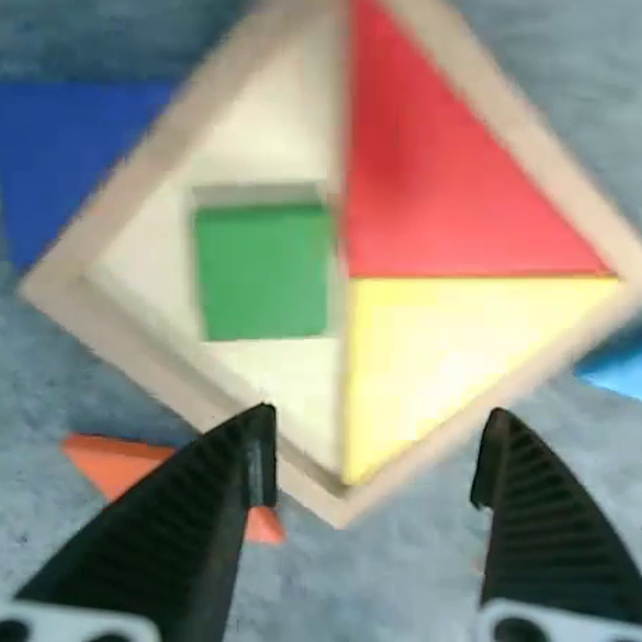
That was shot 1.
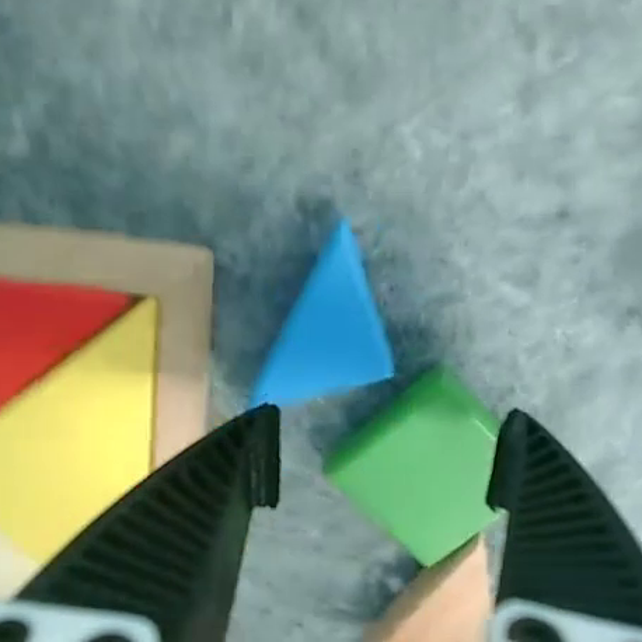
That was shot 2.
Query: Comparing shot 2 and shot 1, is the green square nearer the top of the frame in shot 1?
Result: Yes
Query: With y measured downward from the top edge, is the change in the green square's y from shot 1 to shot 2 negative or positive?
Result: Positive
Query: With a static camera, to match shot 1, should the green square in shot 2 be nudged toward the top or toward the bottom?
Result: Toward the top
